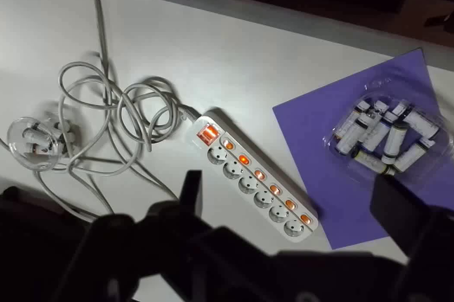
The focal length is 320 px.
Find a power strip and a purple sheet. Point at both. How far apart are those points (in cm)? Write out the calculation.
Power strip: at (282, 206), depth ≈ 62.1 cm
Purple sheet: at (308, 115), depth ≈ 59.0 cm
Offset in the image plane ≈ 18.0 cm
Depth offset = 62.1 - 59.0 = 3.1 cm
Straight-line distance = √(offset in the image plane² + depth offset²) = √(18.0² + 3.1²) = 18.3 cm
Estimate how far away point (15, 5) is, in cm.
63.4
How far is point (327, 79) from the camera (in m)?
0.562
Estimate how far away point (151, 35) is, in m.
0.601
